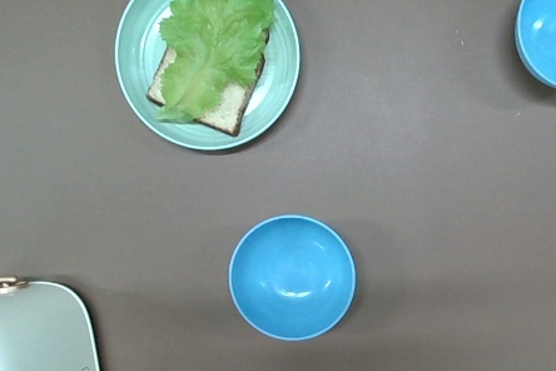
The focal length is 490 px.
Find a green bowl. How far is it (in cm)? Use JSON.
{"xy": [139, 44], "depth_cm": 53.4}
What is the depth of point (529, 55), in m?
0.528
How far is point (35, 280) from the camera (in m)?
0.572
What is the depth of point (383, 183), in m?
0.560
